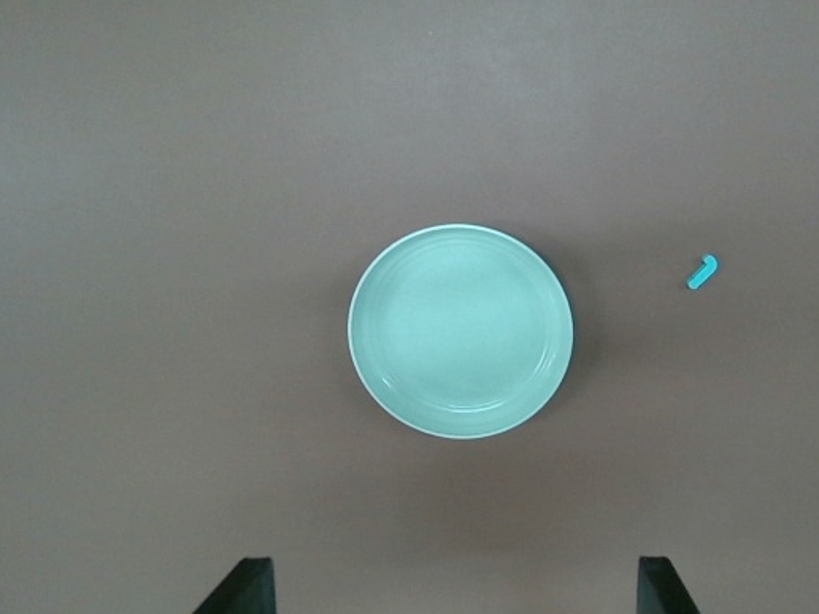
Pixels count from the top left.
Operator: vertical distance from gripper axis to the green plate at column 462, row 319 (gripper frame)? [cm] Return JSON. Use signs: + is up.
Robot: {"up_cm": 4.4}
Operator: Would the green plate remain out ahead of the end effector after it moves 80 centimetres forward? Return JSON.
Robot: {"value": false}
